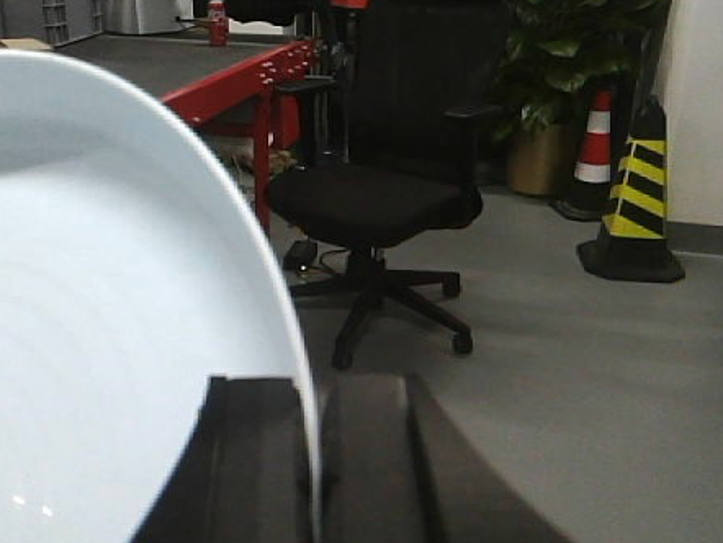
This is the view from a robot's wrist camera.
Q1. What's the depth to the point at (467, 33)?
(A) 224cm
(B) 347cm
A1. A

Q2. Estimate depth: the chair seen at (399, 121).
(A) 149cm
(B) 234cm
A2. B

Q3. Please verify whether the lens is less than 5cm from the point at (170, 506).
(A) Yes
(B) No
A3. B

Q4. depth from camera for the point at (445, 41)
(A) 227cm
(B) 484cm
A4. A

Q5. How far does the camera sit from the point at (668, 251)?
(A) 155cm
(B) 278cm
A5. B

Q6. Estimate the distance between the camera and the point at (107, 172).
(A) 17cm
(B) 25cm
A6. A

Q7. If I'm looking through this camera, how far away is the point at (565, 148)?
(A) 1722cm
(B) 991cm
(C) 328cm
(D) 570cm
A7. C

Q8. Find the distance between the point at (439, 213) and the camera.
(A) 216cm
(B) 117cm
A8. A

